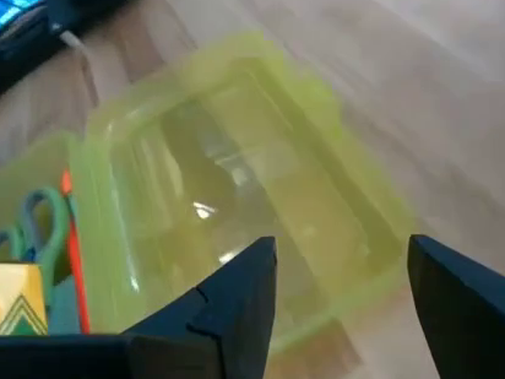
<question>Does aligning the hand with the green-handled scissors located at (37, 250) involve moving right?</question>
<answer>no</answer>
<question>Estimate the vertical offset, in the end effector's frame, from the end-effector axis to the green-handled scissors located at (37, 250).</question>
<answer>down: 78 millimetres</answer>
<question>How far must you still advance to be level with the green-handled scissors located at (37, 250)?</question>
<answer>135 millimetres</answer>
